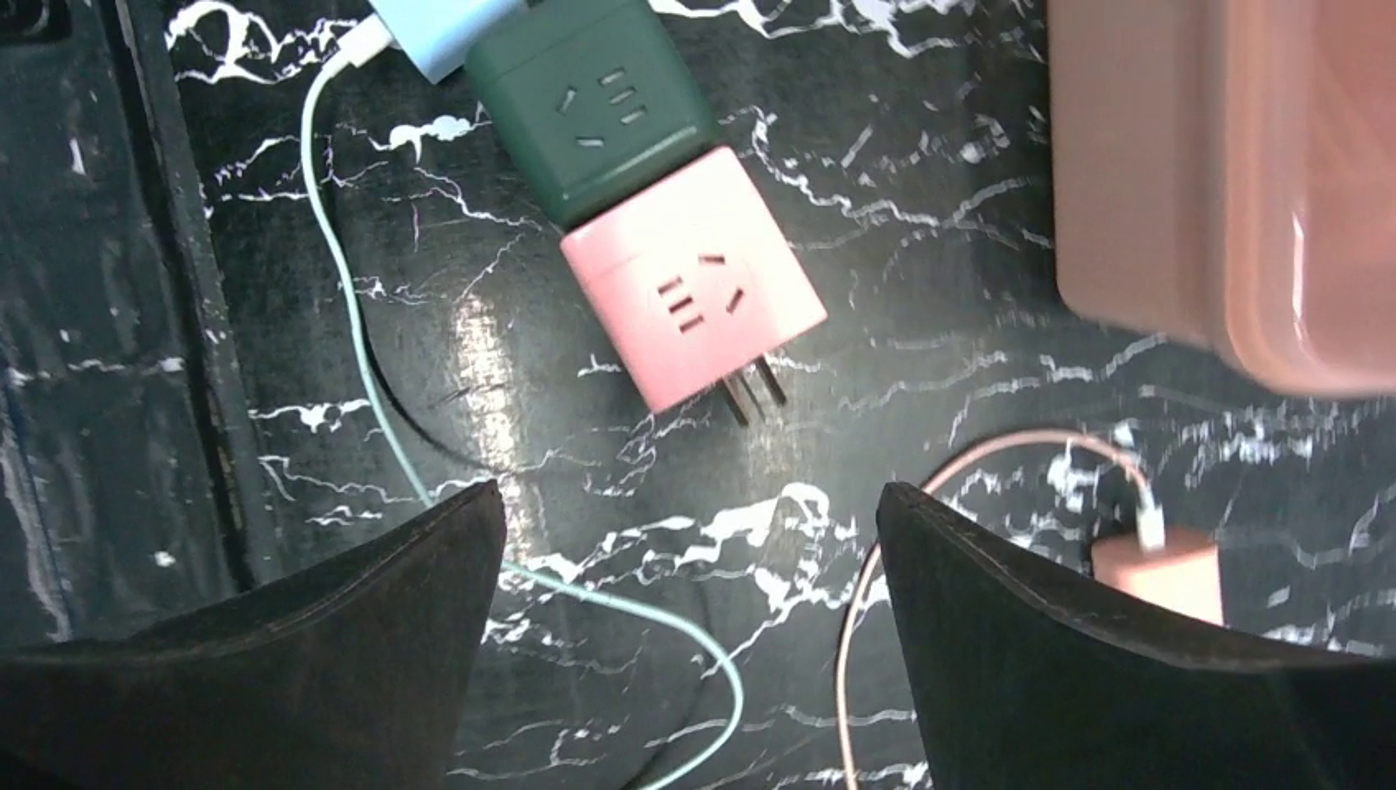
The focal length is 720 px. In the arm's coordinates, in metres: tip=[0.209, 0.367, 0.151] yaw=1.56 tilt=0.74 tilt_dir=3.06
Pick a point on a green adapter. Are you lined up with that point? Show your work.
Green adapter: at (588, 94)
Spot straight below the gripper: (667, 407)
Offset right in the picture: about -0.024 m
Offset up in the picture: about 0.098 m
Picture right, in the arm's axes = (cos(yaw), sin(yaw)) = (cos(1.56), sin(1.56)) = (0.011, 1.000)
Picture up, in the arm's axes = (-sin(yaw), cos(yaw)) = (-1.000, 0.011)
Move = offset right * picture right + offset up * picture up = -0.024 * (0.011, 1.000) + 0.098 * (-1.000, 0.011) = (-0.098, -0.023) m
Goal = tip + move = (0.209, 0.367) + (-0.098, -0.023) = (0.111, 0.344) m
Length of the move = sqrt((-0.098)^2 + (-0.023)^2) = 0.101 m
Lined up (within 0.02 m)? 0.101 >= 0.02, so no
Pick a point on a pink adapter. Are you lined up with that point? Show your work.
Pink adapter: at (685, 267)
Spot straight below the gripper: (667, 407)
Offset right in the picture: about 0.003 m
Offset up in the picture: about 0.049 m
Picture right, in the arm's axes = (cos(yaw), sin(yaw)) = (cos(1.56), sin(1.56)) = (0.011, 1.000)
Picture up, in the arm's axes = (-sin(yaw), cos(yaw)) = (-1.000, 0.011)
Move = offset right * picture right + offset up * picture up = 0.003 * (0.011, 1.000) + 0.049 * (-1.000, 0.011) = (-0.049, 0.004) m
Goal = tip + move = (0.209, 0.367) + (-0.049, 0.004) = (0.160, 0.371) m
Length of the move = sqrt((-0.049)^2 + 0.004^2) = 0.049 m
Lined up (within 0.02 m)? 0.049 >= 0.02, so no
